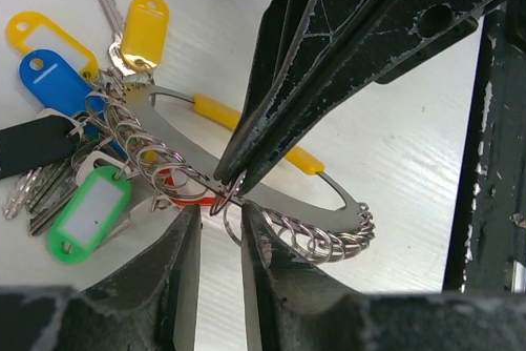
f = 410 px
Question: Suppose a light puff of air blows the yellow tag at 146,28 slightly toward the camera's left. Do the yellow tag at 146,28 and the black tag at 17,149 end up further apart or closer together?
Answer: closer together

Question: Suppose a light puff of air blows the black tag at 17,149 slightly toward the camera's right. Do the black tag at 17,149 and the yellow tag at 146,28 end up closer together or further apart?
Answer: closer together

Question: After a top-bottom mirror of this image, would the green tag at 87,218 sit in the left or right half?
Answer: left

